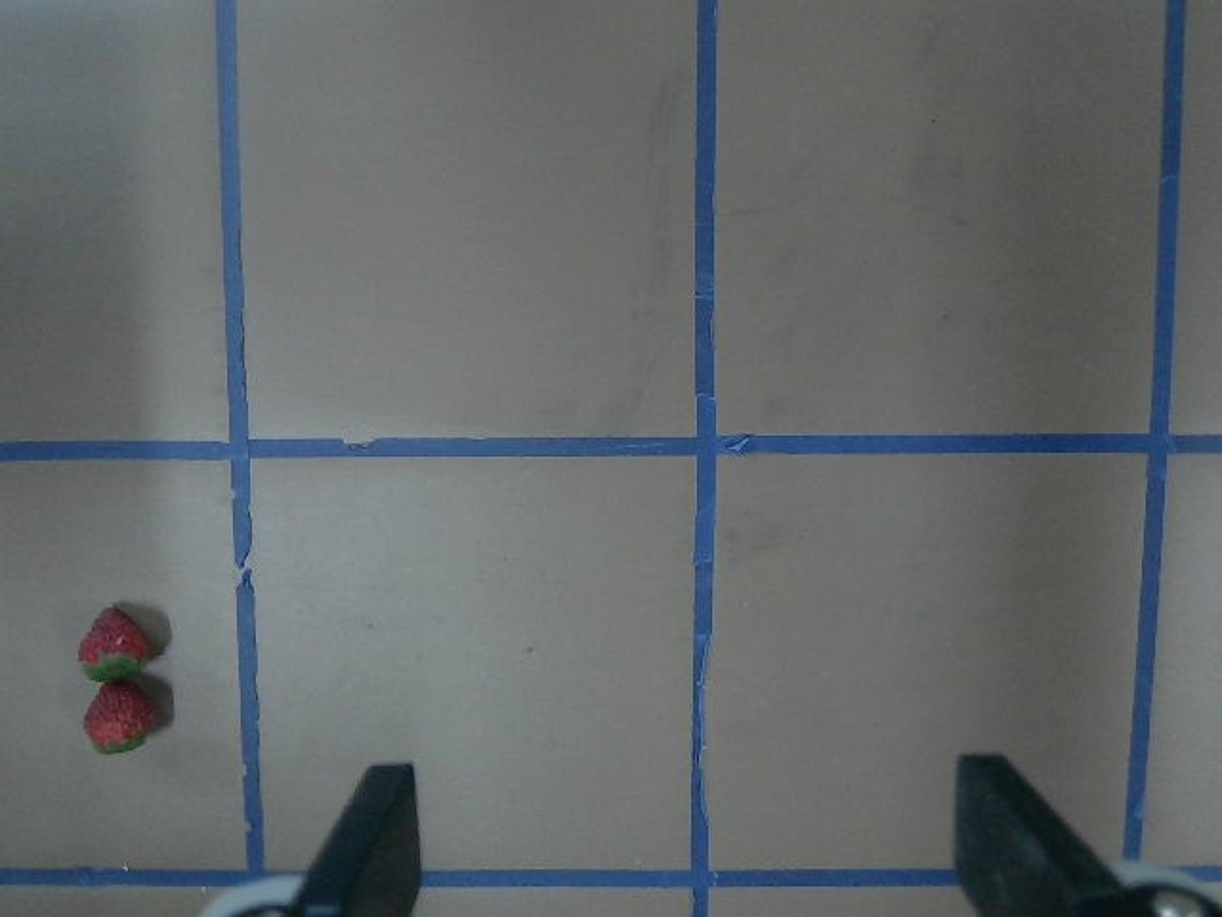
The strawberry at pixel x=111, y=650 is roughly 1.2 inches across.
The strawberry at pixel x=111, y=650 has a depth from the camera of 17.7 inches.
